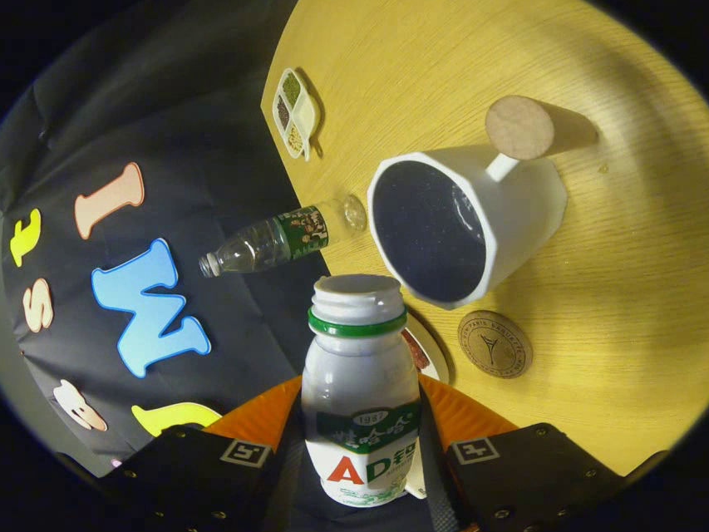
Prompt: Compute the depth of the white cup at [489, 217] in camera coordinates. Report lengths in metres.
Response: 0.079

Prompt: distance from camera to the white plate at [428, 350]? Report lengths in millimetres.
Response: 289

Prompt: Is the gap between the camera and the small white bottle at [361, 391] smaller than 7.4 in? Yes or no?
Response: yes

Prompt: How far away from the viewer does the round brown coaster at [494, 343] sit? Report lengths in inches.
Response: 8.7

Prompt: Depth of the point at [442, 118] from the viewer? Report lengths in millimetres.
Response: 180

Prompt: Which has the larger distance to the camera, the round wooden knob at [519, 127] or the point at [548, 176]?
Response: point at [548, 176]

